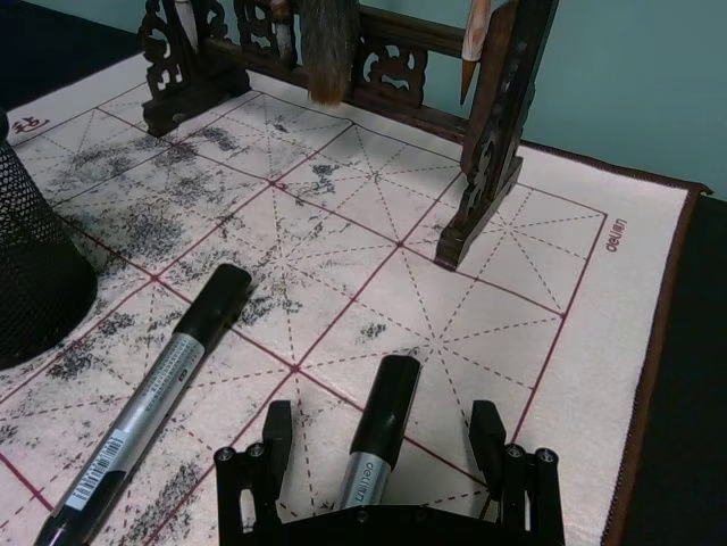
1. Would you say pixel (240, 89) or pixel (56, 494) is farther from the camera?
pixel (240, 89)
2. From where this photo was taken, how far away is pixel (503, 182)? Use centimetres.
27.0 centimeters
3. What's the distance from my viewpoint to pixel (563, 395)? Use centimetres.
20.1 centimeters
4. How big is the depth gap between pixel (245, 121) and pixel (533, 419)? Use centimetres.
16.2 centimeters
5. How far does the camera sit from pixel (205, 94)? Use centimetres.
35.7 centimeters
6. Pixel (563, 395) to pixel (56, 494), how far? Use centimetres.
21.4 centimeters
